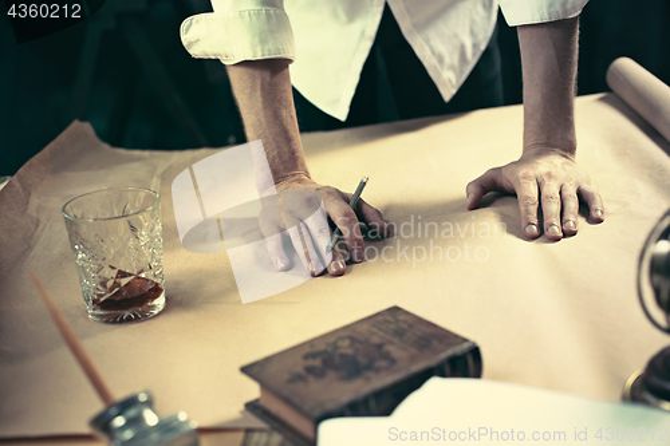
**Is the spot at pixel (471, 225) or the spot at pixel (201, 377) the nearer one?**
Closer: the spot at pixel (201, 377)

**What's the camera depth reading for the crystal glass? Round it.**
About 62 centimetres.

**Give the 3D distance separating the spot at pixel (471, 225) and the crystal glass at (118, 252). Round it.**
30 centimetres or so.

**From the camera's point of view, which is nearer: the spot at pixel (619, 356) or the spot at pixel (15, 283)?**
I'd say the spot at pixel (619, 356).

